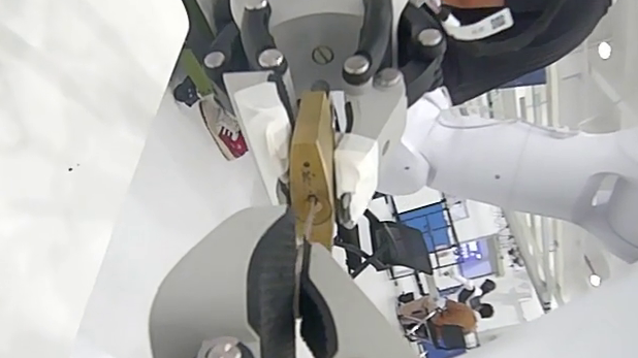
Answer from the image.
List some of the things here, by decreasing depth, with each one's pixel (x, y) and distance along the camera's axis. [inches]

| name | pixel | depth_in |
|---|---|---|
| blue monitor screen | [475, 259] | 212.7 |
| red shoe | [224, 129] | 92.9 |

